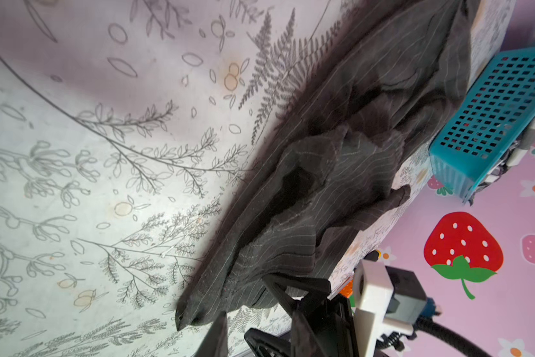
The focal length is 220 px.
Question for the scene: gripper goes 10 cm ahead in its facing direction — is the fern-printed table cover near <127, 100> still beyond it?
no
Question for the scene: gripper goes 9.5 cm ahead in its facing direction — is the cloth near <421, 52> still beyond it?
yes
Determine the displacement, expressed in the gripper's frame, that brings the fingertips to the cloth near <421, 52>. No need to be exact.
14 cm right, 11 cm up and 16 cm forward
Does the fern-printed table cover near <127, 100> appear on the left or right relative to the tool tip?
left
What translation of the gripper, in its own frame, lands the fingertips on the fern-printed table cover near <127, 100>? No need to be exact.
6 cm left, 8 cm up and 5 cm forward
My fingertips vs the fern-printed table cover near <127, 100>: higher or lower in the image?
lower
